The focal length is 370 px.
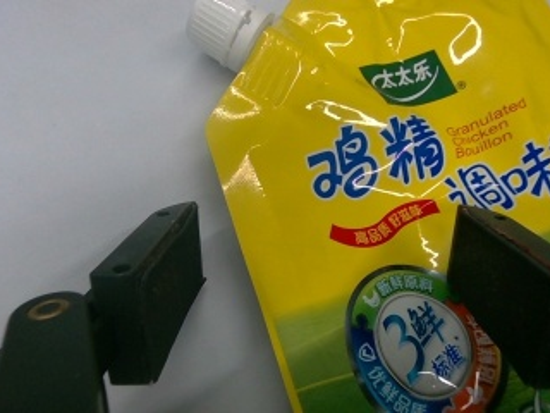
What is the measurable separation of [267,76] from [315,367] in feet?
0.333

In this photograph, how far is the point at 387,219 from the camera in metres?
0.129

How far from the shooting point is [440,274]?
0.115 metres

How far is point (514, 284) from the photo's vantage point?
0.260 ft

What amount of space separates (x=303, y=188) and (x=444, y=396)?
0.246 ft

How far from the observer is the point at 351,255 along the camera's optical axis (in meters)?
0.121

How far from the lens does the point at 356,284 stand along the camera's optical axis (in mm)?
115

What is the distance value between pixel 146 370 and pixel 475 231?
0.082 m

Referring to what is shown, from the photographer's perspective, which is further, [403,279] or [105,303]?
[403,279]

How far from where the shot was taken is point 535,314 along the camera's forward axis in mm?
74

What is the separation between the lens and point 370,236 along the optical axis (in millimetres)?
125

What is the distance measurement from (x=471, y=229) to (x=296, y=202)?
0.057 m

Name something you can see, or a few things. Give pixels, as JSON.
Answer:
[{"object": "pouch", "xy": [406, 162]}, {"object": "cap", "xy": [222, 30]}]

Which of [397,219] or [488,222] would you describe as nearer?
[488,222]

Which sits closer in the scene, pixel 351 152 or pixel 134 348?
pixel 134 348

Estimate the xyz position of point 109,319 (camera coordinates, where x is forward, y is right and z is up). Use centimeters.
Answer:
(7.1, -3.1, -2.1)

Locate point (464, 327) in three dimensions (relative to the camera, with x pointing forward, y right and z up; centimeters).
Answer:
(10.1, 5.3, -3.4)

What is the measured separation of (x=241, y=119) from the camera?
136mm
